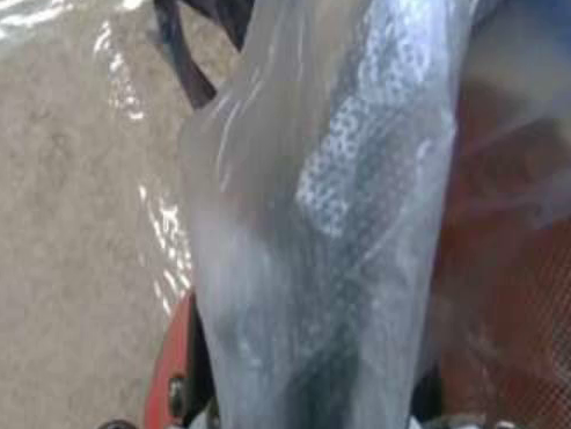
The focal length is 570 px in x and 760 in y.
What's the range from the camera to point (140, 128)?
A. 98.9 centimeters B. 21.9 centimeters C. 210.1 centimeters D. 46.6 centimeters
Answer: D
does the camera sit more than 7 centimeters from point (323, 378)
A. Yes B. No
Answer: A
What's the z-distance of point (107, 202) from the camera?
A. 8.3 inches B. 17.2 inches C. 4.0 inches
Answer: B
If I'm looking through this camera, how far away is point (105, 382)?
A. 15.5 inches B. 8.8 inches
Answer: A
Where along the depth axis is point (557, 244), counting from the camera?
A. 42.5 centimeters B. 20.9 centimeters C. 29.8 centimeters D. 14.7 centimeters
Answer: B
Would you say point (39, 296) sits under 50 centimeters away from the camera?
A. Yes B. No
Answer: A
